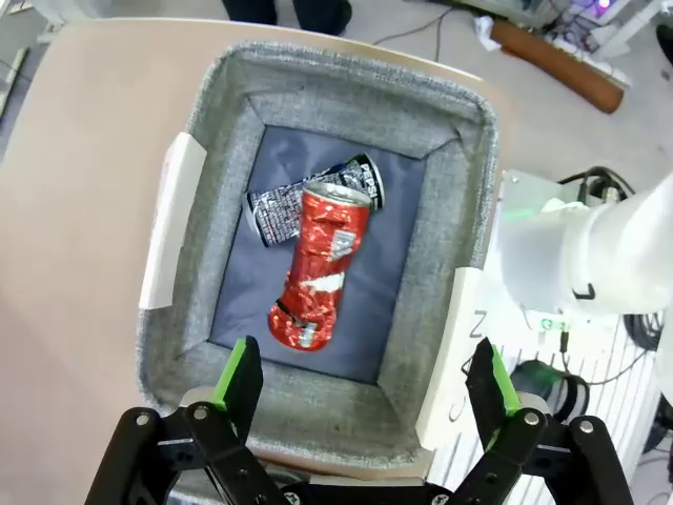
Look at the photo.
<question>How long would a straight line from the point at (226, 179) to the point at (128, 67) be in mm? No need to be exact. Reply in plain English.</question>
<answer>Around 208 millimeters, point to point.</answer>
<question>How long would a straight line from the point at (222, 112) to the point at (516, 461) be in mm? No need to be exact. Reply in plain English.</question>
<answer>Around 311 millimeters, point to point.</answer>
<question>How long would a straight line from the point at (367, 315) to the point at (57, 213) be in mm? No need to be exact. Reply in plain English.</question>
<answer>Around 358 millimeters, point to point.</answer>
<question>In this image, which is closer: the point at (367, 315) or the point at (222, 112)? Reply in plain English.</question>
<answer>That's the point at (222, 112).</answer>
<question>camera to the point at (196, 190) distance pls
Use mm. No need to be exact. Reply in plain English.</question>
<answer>The camera is 284 millimeters from the point at (196, 190).</answer>
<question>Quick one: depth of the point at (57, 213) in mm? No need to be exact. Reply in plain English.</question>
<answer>Roughly 347 millimeters.</answer>
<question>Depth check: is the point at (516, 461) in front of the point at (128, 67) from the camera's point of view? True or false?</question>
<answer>true</answer>
